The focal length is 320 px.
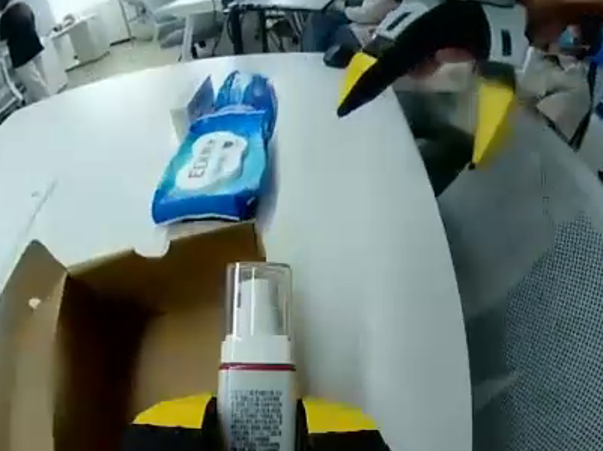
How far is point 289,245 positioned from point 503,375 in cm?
25.3

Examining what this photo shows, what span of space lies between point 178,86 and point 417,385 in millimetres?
662

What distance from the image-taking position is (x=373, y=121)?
1.535 ft

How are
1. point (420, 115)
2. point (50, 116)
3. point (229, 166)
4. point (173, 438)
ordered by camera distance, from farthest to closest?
1. point (420, 115)
2. point (50, 116)
3. point (229, 166)
4. point (173, 438)

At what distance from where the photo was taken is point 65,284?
0.185 metres

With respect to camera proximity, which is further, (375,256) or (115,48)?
(115,48)

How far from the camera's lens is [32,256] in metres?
0.185

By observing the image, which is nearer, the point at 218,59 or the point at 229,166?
the point at 229,166

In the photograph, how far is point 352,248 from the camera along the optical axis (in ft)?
1.029

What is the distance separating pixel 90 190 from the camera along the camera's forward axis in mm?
386

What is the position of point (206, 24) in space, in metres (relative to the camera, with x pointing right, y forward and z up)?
(-0.576, 1.752, 1.367)

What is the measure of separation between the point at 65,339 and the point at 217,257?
13.2cm

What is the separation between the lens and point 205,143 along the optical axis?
14.63 inches

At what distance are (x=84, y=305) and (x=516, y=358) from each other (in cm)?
38.1

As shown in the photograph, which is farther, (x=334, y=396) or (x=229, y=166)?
(x=229, y=166)

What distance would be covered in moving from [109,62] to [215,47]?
207.9 centimetres

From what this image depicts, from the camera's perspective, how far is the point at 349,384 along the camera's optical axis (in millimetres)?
229

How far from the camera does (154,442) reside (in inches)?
2.46

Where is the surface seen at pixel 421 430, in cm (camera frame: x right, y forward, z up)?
(10.2, 20.1, -15.8)

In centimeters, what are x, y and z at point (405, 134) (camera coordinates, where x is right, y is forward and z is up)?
(15.7, 44.4, 13.6)

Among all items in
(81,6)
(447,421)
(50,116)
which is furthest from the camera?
(81,6)

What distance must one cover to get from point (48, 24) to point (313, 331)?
5045 mm

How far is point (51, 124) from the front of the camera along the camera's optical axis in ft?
1.849
